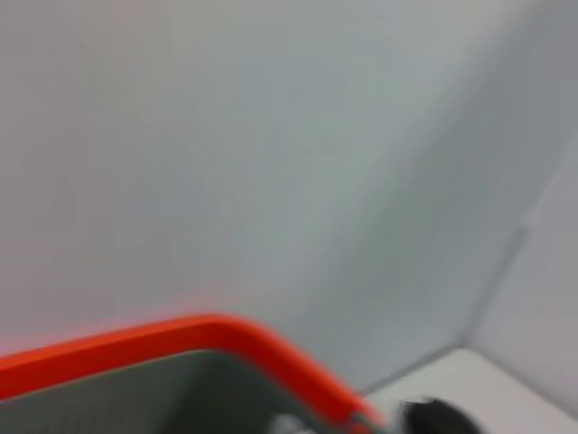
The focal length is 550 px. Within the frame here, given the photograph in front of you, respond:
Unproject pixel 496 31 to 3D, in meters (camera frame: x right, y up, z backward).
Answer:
(0.196, 0.174, -0.510)

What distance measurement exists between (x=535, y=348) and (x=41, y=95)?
761 mm

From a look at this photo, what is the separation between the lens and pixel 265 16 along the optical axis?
0.314m

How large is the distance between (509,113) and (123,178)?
1.534 ft

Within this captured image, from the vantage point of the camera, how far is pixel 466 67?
1.637ft

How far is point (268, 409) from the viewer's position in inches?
14.86

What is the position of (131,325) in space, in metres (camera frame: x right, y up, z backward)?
(-0.098, -0.068, -0.359)

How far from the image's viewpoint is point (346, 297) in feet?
1.818

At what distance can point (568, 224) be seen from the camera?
2.449 ft

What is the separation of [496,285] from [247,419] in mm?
547

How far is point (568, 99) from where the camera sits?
708 mm

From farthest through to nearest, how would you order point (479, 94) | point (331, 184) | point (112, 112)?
1. point (479, 94)
2. point (331, 184)
3. point (112, 112)

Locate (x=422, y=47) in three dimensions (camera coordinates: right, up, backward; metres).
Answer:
(0.109, 0.136, -0.435)

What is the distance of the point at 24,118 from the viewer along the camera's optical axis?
251mm

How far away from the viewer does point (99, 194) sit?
29.7 centimetres

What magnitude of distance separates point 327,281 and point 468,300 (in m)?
0.390

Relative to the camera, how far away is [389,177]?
501 millimetres

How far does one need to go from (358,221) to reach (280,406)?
0.635ft

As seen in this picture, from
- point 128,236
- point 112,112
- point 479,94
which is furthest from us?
point 479,94

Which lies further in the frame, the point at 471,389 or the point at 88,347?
the point at 471,389

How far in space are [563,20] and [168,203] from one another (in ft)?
1.660

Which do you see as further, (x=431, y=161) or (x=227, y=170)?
(x=431, y=161)
